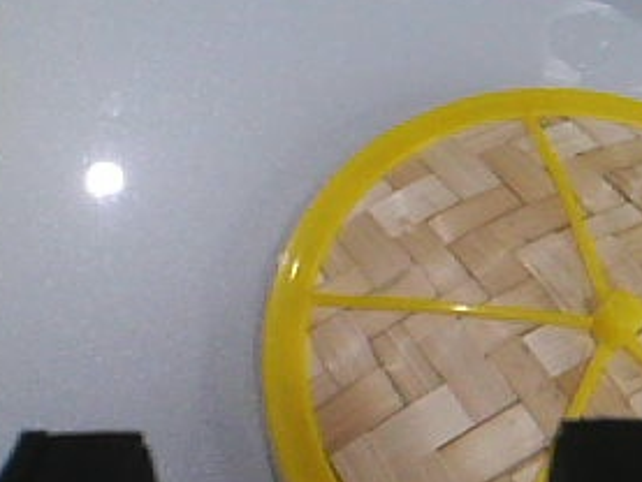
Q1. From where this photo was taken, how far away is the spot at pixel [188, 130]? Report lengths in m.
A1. 0.435 meters

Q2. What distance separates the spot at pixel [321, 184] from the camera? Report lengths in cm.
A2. 42.9 centimeters

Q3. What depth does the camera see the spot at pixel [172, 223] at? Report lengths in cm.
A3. 41.5 centimeters

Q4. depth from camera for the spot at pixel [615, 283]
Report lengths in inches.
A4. 14.7 inches

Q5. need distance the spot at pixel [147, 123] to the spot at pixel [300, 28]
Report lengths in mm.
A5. 77 millimeters

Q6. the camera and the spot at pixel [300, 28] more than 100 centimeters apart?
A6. nope

